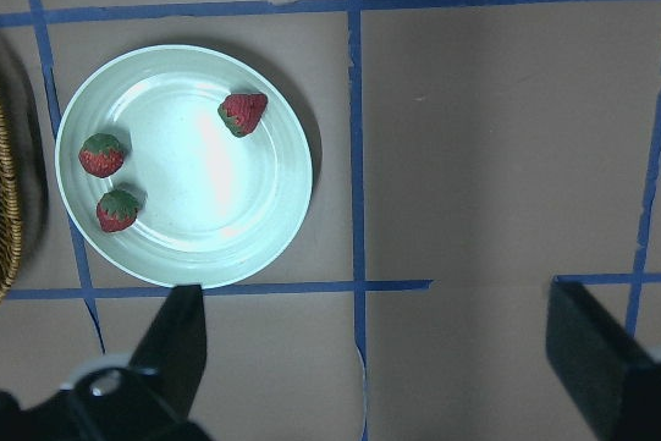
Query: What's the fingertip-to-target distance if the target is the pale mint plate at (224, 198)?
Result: 12.6 inches
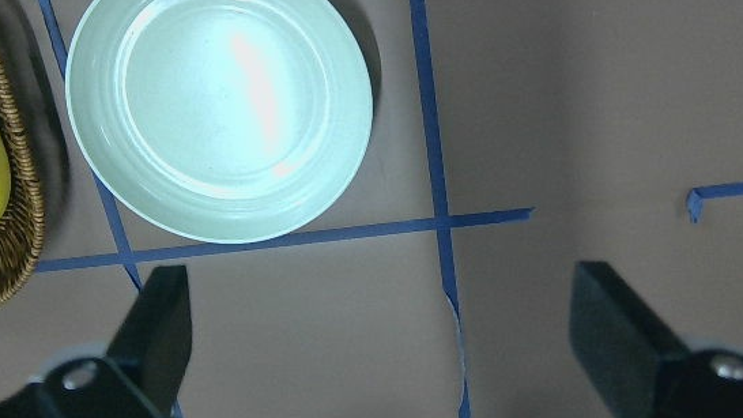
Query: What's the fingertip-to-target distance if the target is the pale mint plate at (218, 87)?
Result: 11.1 inches
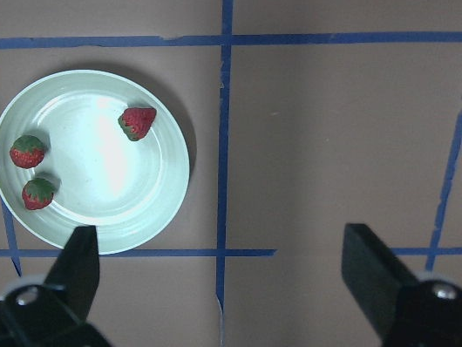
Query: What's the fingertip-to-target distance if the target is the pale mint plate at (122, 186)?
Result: 11.2 inches
